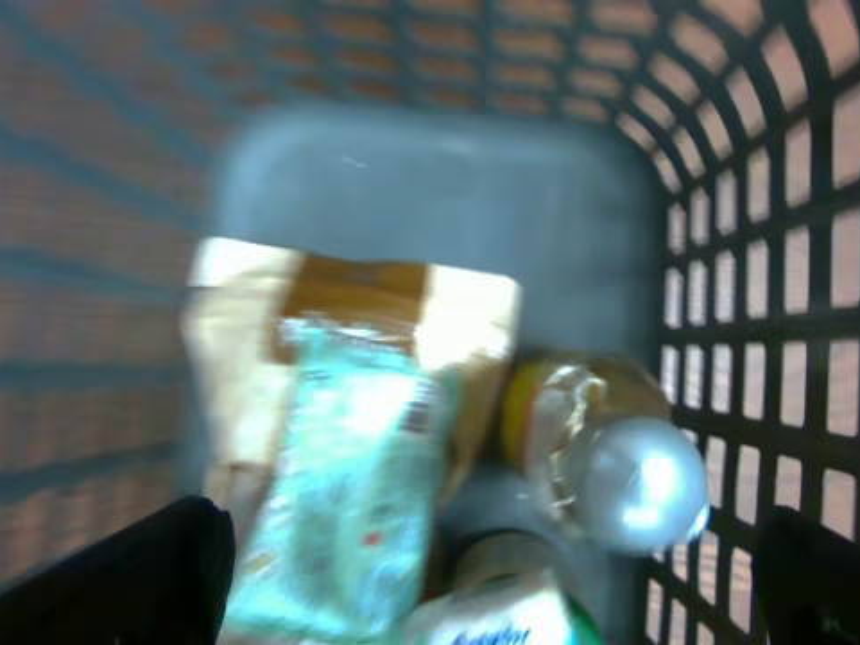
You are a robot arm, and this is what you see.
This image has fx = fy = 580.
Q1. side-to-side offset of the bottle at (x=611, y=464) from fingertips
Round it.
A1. 0.03m to the right

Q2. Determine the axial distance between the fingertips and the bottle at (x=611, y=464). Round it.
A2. 0.03m

